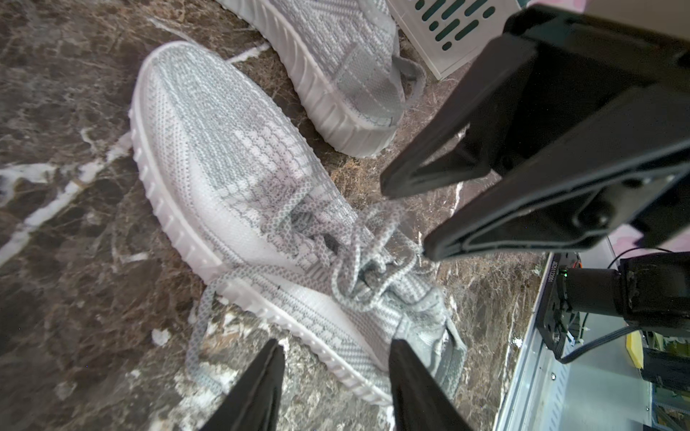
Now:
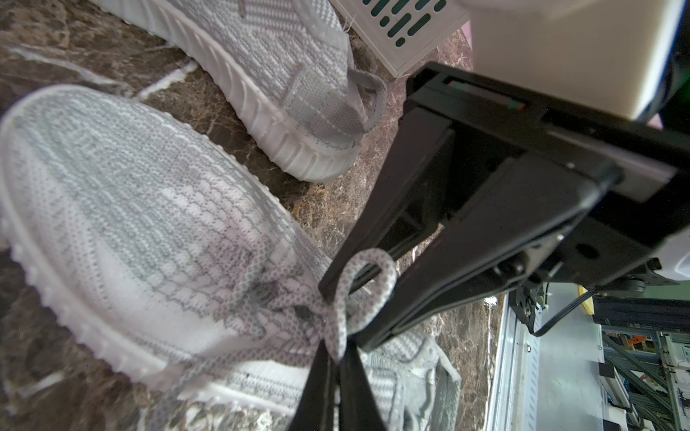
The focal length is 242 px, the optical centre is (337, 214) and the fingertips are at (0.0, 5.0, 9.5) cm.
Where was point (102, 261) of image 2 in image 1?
[192, 167]
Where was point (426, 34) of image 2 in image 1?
[472, 40]
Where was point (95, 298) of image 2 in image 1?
[183, 193]
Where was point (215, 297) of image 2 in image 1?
[264, 214]
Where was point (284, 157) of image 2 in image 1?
[329, 127]
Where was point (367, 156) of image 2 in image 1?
[402, 145]
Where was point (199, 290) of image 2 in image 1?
[253, 207]
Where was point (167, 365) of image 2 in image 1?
[221, 262]
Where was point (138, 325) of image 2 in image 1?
[207, 221]
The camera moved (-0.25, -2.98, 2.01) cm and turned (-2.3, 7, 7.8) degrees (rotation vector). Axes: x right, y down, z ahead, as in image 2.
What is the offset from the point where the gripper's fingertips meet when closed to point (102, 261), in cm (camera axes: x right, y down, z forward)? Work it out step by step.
In image 1: (192, 167)
Lens distortion: small, but non-square pixels can throw off triangulation
Depth by eye ≈ 8.3 cm
Right of the camera = (x − centre x) × depth / focal length = (102 − 337) × 8.3 / 242 = -8.1 cm
Down from the camera = (y − centre y) × depth / focal length = (261 − 214) × 8.3 / 242 = 1.6 cm
From the fingertips = (right, down, depth) − fingertips = (-8.1, 1.6, 8.3) − (0.0, 5.0, 9.5) = (-8.1, -3.4, -1.2) cm
Between the fingers? no
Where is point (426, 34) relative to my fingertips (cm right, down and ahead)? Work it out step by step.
In image 1: (472, 40)
Lens distortion: small
Corrected for the turn = (472, 40) rotated by (2.3, -7, -7.8) degrees = (415, 20)
Shift in y = 20 − 34 = -14 px
Pixels from centre = 20 − 214 = -194 px
Depth = (focal length × move down − pixels from centre × move ahead) / shift = (242 × (-2.98) − (-194) × 2.01) / (-14) = (-721.16 − (-389.94)) / (-14) = -331.22 / (-14) = 23.7 cm
Right of the camera ≈ 8.7 cm
Down from the camera ≈ -16.6 cm
From the fingertips = (right, down, depth) − fingertips = (8.7, -16.6, 23.7) − (0.0, 5.0, 9.5) = (8.7, -21.6, 14.2) cm
Between the fingers? no
